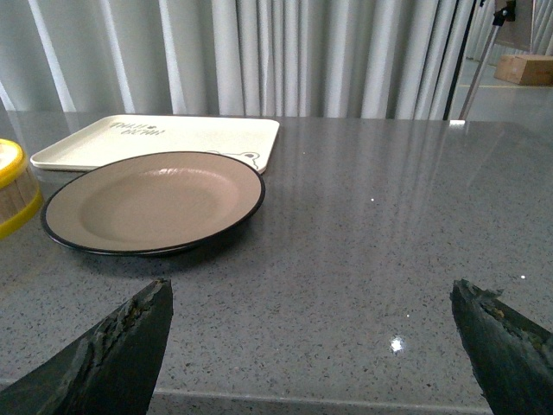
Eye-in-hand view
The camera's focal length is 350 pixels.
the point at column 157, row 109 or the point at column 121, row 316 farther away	point at column 157, row 109
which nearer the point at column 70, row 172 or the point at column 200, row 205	point at column 200, row 205
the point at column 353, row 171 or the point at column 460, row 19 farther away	point at column 460, row 19
